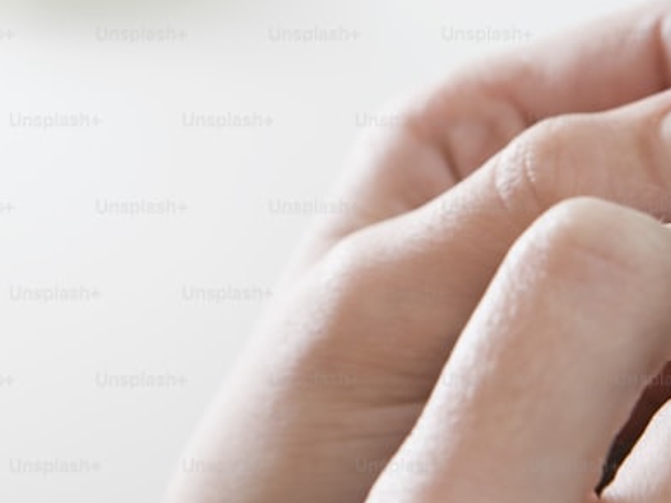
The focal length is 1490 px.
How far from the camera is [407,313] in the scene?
666mm

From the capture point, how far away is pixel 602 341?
1.53 feet

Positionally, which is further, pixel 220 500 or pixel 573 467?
pixel 220 500

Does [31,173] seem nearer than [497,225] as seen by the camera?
No

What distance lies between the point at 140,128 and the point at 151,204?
153 mm

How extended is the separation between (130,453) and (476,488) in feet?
5.79

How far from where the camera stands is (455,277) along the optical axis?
651 millimetres

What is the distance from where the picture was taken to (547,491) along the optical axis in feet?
1.53

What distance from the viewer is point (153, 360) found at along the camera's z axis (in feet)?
7.39

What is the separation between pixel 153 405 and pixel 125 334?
120 millimetres

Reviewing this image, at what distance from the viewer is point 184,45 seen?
7.79 ft

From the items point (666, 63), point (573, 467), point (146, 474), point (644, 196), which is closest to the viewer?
point (573, 467)

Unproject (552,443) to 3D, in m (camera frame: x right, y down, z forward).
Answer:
(0.06, 0.06, 0.47)

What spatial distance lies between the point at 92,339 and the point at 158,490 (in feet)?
0.81

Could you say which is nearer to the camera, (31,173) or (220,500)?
(220,500)

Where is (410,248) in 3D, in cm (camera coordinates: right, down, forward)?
(3, 0, 66)

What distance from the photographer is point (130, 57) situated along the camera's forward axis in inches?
93.5

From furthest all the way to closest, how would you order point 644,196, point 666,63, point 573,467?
point 666,63 → point 644,196 → point 573,467

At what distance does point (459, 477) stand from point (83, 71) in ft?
6.55

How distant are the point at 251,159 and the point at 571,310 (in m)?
1.84

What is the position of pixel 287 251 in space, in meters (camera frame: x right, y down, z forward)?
(-0.07, 0.00, 2.28)

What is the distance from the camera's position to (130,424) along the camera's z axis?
219 centimetres

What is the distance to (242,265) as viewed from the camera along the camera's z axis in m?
2.24
